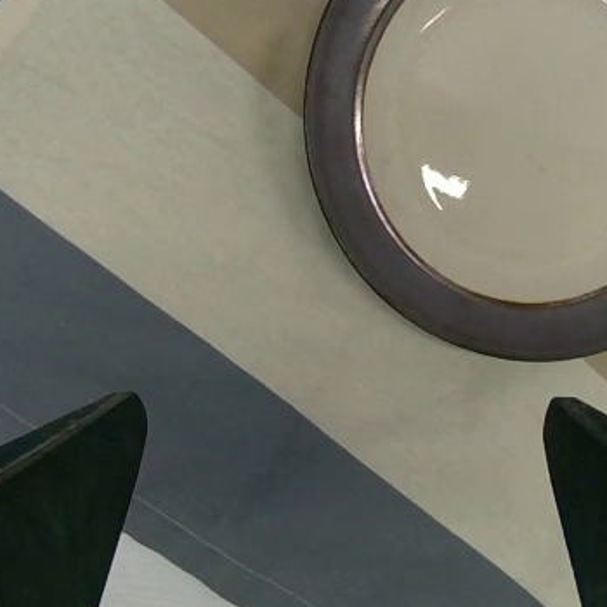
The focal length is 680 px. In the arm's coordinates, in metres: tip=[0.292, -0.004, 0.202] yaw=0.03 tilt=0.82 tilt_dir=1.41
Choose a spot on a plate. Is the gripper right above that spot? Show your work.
Plate: at (536, 103)
Going straight down, the gripper lands at: (286, 338)
Error right in the image ~ 0.118 m
Error up in the image ~ 0.112 m
Image right, in the arm's axes = (cos(yaw), sin(yaw)) = (cos(0.03), sin(0.03)) = (1.000, 0.030)
Image up, in the arm's axes = (-sin(yaw), cos(yaw)) = (-0.030, 1.000)
Move = error right * image right + error up * image up = 0.118 * (1.000, 0.030) + 0.112 * (-0.030, 1.000) = (0.115, 0.116) m
Target = tip + move = (0.292, -0.004) + (0.115, 0.116) = (0.407, 0.112) m
Length of the move = sqrt(0.115**2 + 0.116**2) = 0.163 m
Lined up (within 0.02 m)? 0.163 >= 0.02, so no
